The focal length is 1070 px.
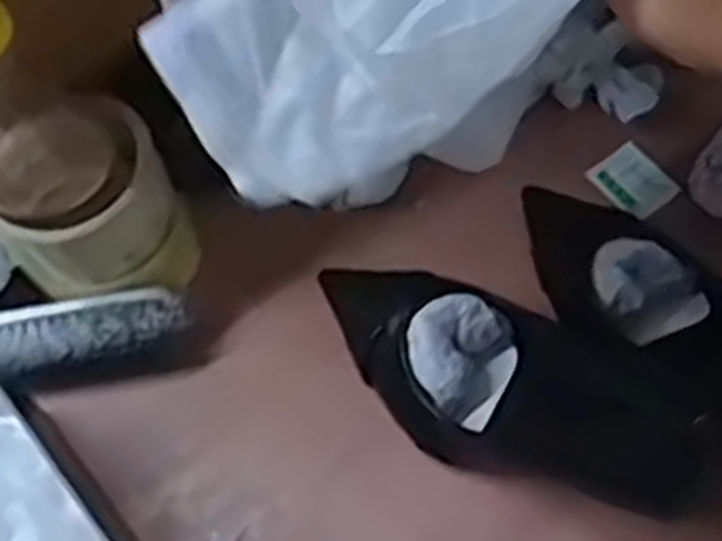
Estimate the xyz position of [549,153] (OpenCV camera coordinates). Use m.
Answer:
(0.109, -0.068, 0.609)

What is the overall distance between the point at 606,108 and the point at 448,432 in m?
0.225

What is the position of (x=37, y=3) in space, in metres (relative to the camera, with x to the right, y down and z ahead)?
(-0.138, -0.117, 0.495)

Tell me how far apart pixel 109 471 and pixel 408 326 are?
6.34 inches

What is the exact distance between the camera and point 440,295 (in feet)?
1.698

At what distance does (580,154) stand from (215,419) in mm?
247

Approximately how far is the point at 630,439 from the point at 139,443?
24.4 cm

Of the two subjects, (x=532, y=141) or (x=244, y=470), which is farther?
(x=532, y=141)

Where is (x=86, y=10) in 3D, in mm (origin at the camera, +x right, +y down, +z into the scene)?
(-121, -118, 509)

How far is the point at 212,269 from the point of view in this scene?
61.2 centimetres

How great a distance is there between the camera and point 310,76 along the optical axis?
35.7 cm

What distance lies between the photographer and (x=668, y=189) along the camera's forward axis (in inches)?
23.00

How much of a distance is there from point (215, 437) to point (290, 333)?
0.203 ft

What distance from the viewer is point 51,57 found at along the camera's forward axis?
0.505 m

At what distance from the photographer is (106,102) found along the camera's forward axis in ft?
1.775

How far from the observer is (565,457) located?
0.460 metres

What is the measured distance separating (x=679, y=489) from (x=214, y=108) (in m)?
0.239

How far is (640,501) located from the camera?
437mm

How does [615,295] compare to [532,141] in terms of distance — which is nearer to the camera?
[615,295]

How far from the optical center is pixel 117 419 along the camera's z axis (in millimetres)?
560
